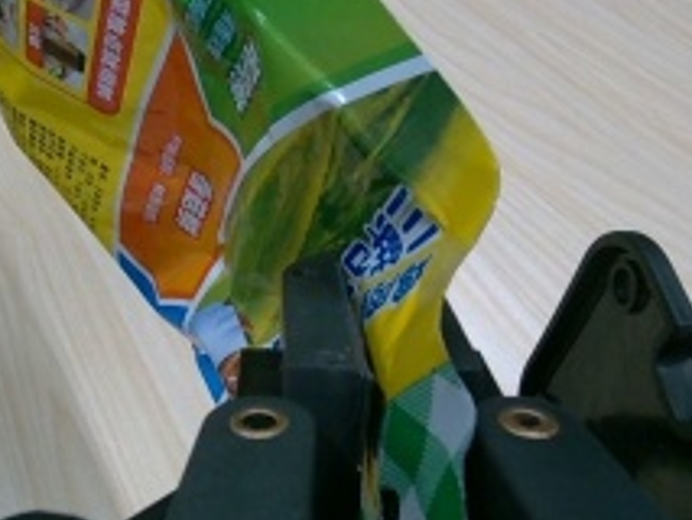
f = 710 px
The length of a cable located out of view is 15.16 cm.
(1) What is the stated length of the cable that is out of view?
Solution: 15.16 cm.
(2) Could you estimate how far the spot at [138, 381] is from the camera in mm? No need to be exact.
Solution: 288 millimetres.
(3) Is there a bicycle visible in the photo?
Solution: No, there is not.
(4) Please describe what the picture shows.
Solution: A black gripper holds a colorful plastic package with green, yellow and orange areas above a pale surface with a wood-like grain.
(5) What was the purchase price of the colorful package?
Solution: The purchase price cannot be determined from the photo.
